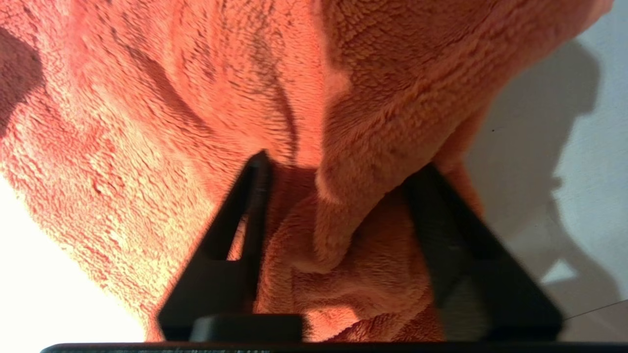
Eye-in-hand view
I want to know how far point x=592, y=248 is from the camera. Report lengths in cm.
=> I'd estimate 16.1cm.
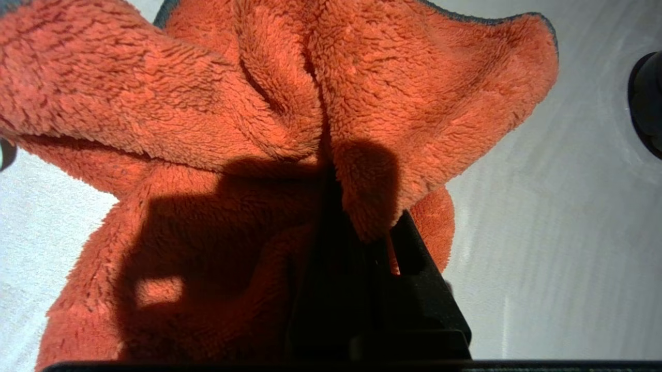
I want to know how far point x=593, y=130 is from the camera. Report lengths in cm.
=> I'd estimate 19.2cm.
